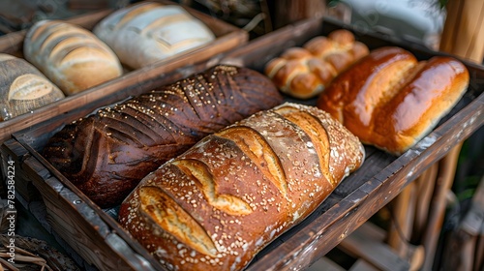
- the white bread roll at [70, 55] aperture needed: 9 cm
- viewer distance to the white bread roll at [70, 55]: 102 cm
